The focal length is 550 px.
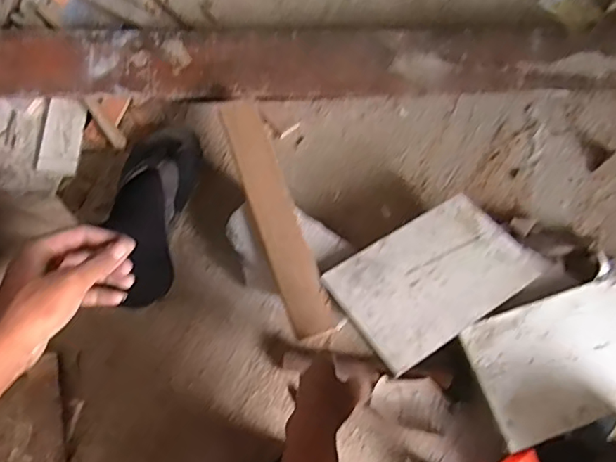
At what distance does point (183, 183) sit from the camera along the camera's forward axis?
76.3 centimetres

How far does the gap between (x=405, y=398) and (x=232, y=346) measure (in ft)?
0.779

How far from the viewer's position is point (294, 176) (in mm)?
830

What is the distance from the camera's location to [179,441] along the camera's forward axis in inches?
27.23

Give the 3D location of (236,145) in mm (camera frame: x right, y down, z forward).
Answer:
(-96, -114, 722)

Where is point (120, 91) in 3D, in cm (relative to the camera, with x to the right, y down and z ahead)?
(-27.9, -20.8, 79.0)

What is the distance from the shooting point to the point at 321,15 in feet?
3.082

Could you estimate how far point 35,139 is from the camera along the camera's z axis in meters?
0.789

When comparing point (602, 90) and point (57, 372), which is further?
point (602, 90)

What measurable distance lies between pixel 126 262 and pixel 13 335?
0.366 ft

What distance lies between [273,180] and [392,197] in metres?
0.207

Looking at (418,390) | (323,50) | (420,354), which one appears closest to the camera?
(420,354)

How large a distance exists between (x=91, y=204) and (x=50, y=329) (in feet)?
1.372

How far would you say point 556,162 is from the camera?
2.927 feet

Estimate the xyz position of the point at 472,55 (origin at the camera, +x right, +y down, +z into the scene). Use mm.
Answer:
(256, -276, 890)

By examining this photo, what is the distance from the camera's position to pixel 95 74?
2.559ft

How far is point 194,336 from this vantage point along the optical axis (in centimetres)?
73.0

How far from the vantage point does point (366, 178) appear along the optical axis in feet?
2.767

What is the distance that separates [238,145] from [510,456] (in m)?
0.503

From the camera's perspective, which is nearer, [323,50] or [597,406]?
[597,406]

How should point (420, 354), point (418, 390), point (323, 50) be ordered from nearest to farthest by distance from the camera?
point (420, 354), point (418, 390), point (323, 50)

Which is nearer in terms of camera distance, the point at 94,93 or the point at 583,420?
the point at 583,420

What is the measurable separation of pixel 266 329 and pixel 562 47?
65.2 centimetres
